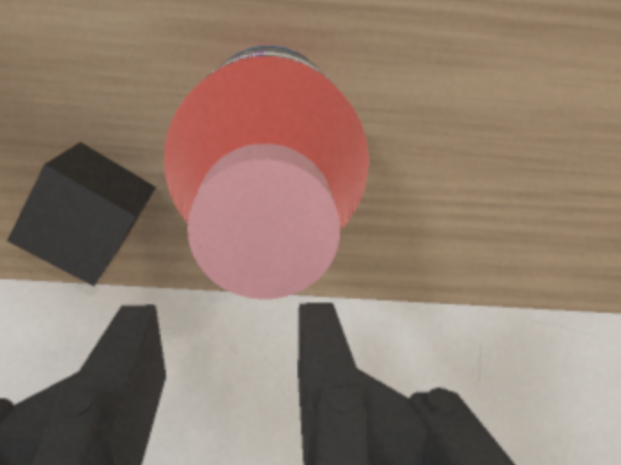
Measured in 3D, the distance from the bottle at (266,188) to the cube at (80,213) is 5.8in.
The distance between the lens and pixel (25,76) is 8.9in.
distance from pixel (216,87) to pixel (430,340) is roughly 9.0in
The distance from the camera to pixel (338,204) is 4.9in.
The cube at (80,213) is at a depth of 8.2in.
Pixel (517,335) is more remote from the camera than pixel (216,87) by 7.1in.
Going straight from pixel (432,266) to pixel (25,76) covers 9.0in.
